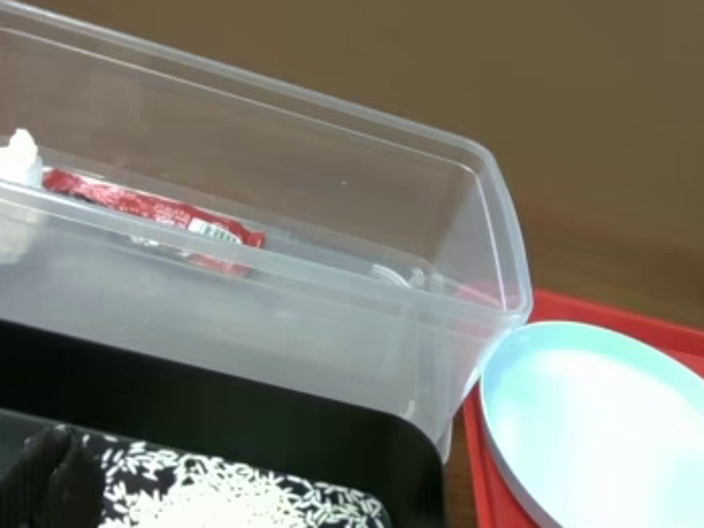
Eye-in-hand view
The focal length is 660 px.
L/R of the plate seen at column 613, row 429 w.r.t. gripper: right
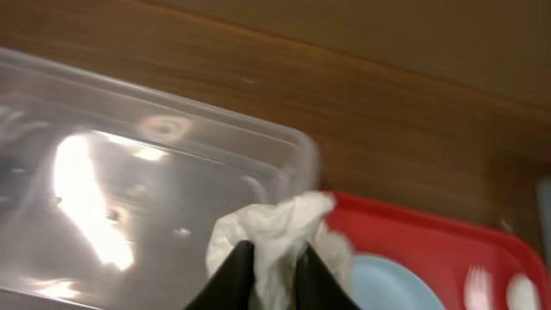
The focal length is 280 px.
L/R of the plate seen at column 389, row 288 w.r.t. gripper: right
